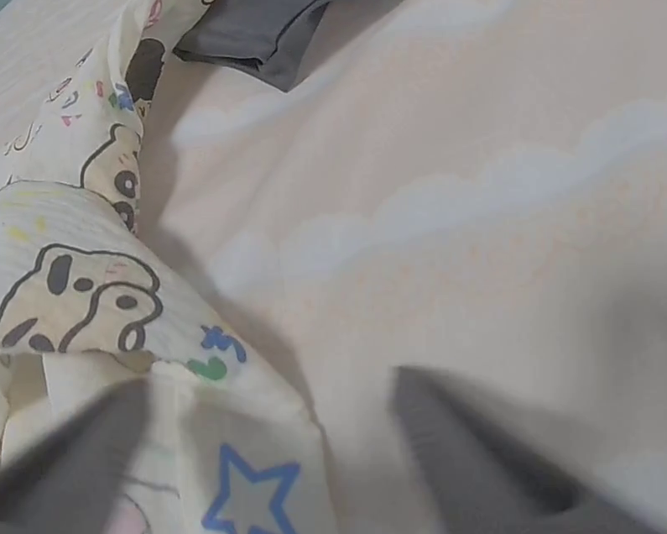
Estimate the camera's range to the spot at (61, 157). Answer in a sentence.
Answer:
The camera's distance to the spot at (61, 157) comes out to 13.8 centimetres.
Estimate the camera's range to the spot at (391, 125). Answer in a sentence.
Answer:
The camera's distance to the spot at (391, 125) comes out to 13.1 centimetres.
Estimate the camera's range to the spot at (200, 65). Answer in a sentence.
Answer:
The camera's distance to the spot at (200, 65) comes out to 19.2 centimetres.
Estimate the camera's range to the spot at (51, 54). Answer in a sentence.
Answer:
The camera's distance to the spot at (51, 54) comes out to 34.5 centimetres.
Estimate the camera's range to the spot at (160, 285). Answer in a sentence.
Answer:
The camera's distance to the spot at (160, 285) comes out to 10.7 centimetres.
